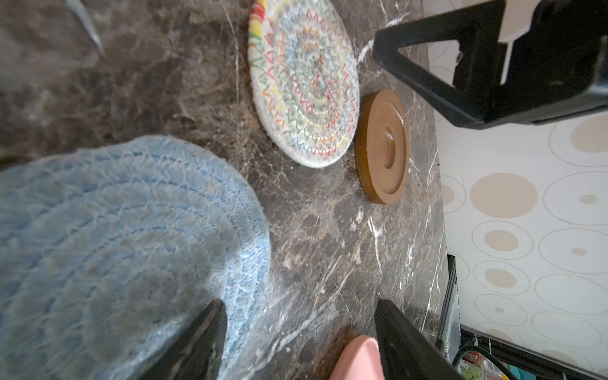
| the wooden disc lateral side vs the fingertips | right |
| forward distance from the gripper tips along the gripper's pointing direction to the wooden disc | 149mm |
